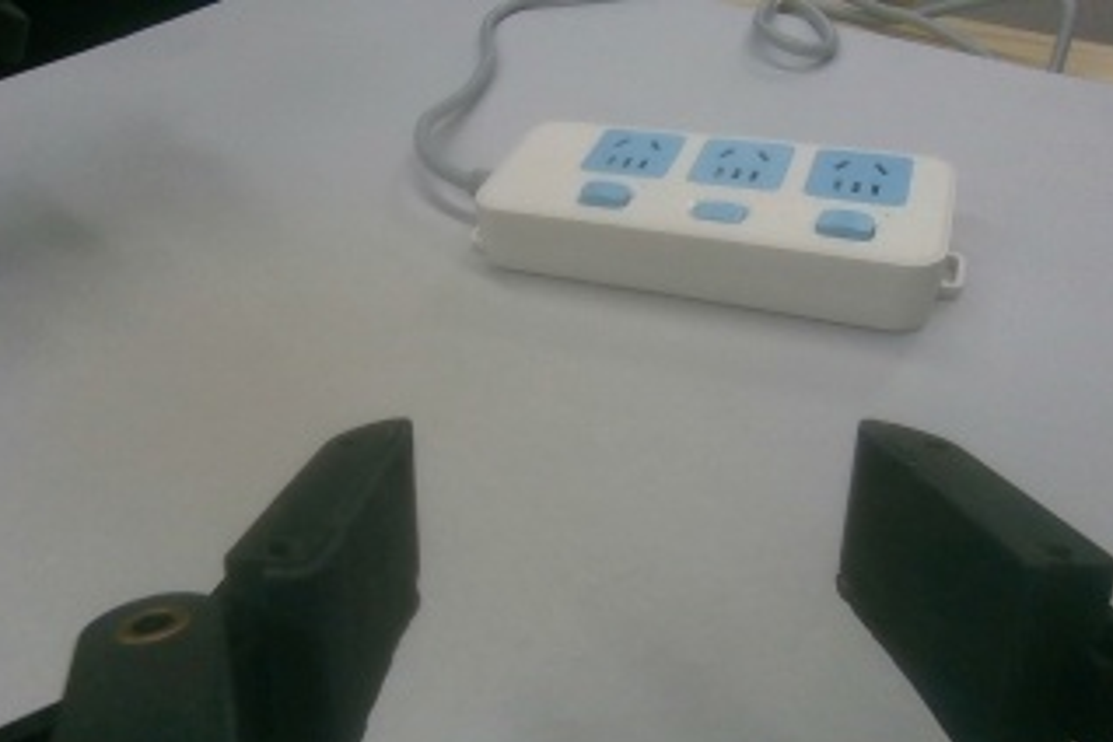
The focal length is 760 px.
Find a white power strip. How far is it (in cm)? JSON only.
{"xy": [775, 225], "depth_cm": 25.3}
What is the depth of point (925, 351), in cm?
24.9
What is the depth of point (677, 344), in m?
0.263
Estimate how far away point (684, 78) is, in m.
0.405
